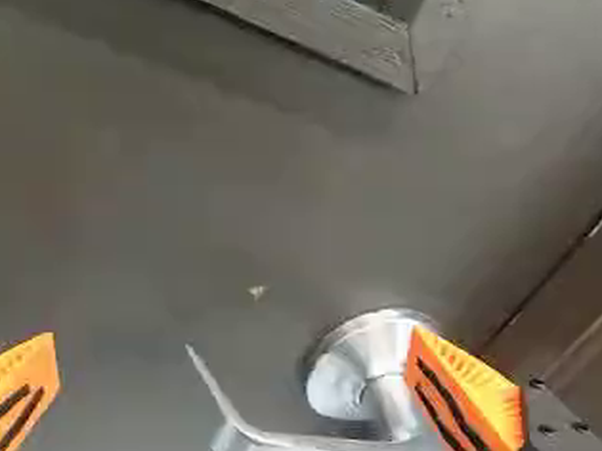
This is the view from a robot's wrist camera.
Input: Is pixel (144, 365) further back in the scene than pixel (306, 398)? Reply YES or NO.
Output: NO.
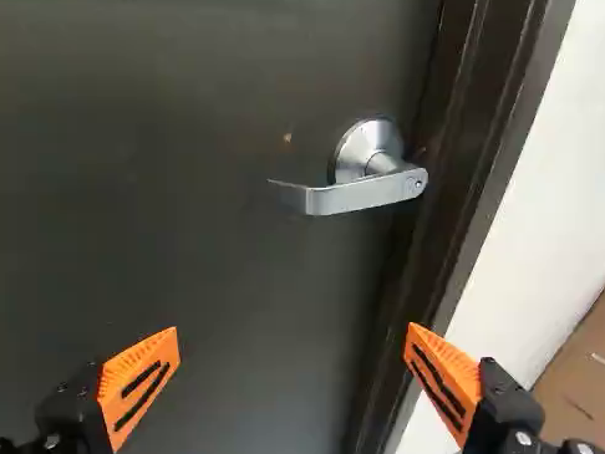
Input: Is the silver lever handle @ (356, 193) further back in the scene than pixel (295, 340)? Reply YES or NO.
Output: NO.
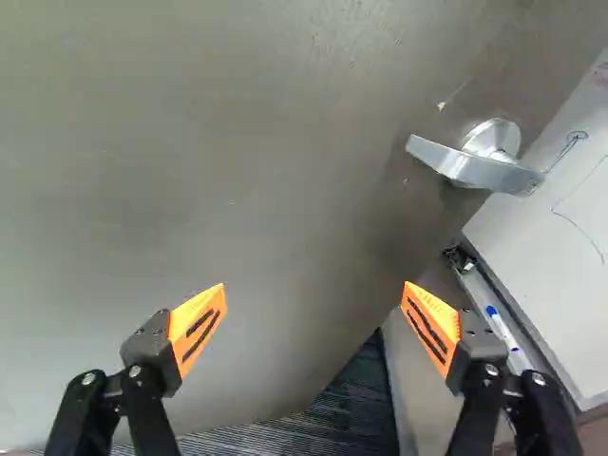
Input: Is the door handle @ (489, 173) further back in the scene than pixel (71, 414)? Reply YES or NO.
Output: YES.
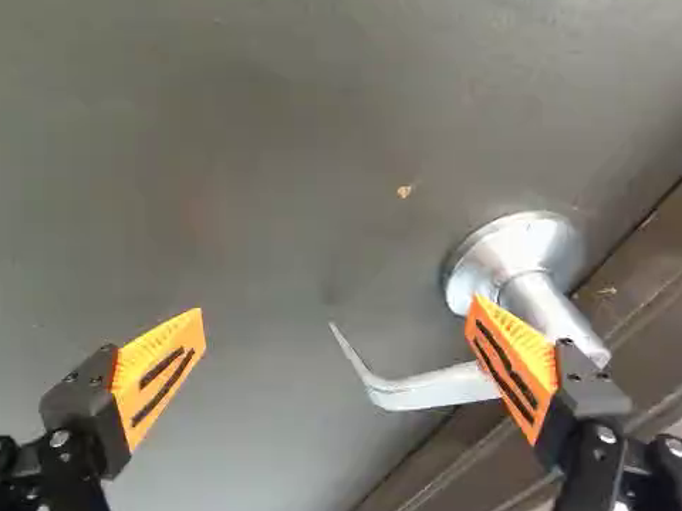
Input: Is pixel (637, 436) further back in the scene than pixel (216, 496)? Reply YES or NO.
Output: NO.
